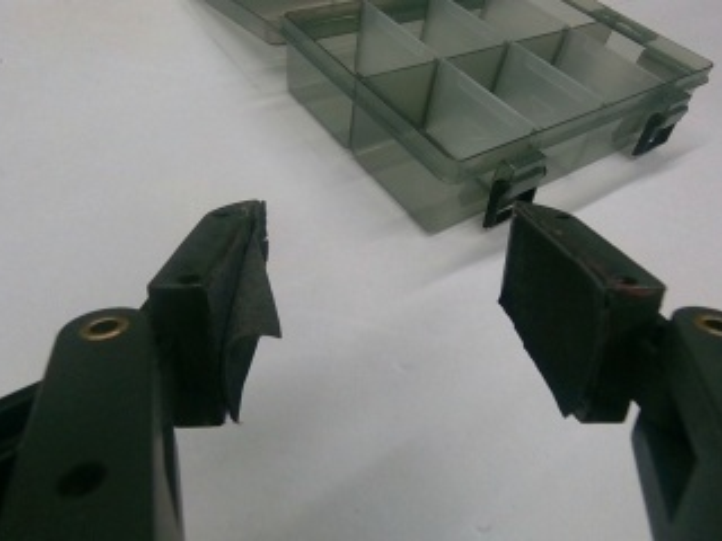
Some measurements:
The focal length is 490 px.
(1) Say the depth of the surface at (339, 402). I need it in mm.
Solution: 158
(2) What distance is the surface at (671, 294) from the camera at (mm)?
Solution: 209
(3) Looking at this photo, what's the depth of the surface at (608, 98) (mm)?
Solution: 267
(4) distance from camera to the surface at (199, 82) (mm)?
Solution: 264
